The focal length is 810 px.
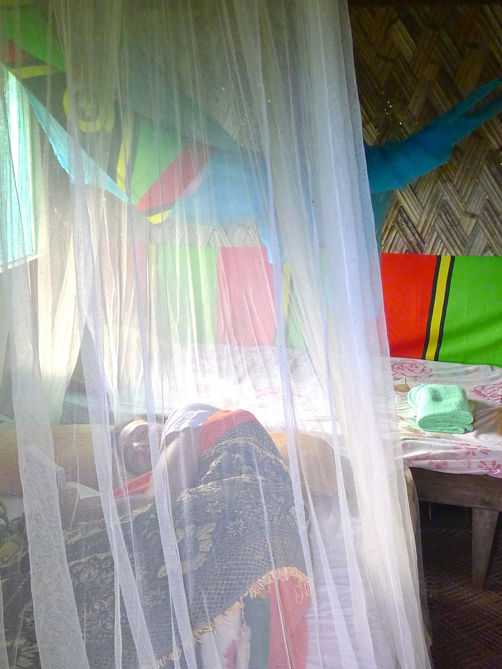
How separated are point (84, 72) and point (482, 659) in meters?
1.93

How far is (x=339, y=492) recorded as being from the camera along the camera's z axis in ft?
4.85

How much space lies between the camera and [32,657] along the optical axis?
140 centimetres

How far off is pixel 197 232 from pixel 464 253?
7.53ft

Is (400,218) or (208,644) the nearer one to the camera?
(208,644)

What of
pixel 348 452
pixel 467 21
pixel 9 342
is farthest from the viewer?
pixel 467 21

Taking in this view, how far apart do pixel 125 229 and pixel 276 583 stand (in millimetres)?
686

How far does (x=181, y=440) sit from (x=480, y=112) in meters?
1.96

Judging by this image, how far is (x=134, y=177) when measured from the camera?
1.38 m

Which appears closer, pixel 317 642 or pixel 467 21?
pixel 317 642

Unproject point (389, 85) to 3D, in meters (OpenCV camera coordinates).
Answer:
(0.56, -1.00, 3.45)

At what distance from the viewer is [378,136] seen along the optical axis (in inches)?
138

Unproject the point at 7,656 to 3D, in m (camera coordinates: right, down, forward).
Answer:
(-0.42, 0.55, 1.33)

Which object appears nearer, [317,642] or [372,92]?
[317,642]

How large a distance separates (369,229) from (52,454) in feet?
2.29

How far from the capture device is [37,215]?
137cm

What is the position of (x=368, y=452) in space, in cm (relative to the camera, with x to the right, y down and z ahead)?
(22, 22, 152)

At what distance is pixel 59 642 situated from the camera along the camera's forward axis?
3.92ft

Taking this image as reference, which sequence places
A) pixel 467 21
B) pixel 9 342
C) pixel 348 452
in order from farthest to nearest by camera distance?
pixel 467 21 > pixel 348 452 > pixel 9 342

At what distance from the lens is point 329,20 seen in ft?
4.74

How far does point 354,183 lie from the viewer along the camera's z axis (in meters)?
1.48

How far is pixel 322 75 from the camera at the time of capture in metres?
1.45

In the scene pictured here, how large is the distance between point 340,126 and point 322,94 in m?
0.06
